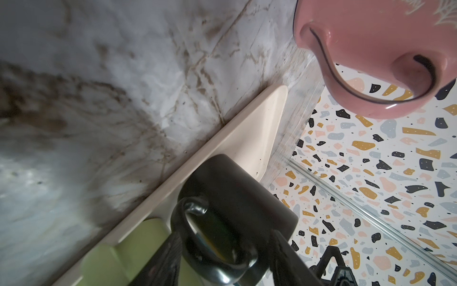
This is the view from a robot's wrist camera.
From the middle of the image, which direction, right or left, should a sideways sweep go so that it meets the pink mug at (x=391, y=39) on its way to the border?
right

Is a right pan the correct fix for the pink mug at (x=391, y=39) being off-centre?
yes

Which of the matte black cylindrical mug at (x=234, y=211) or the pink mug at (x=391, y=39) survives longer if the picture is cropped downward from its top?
the matte black cylindrical mug

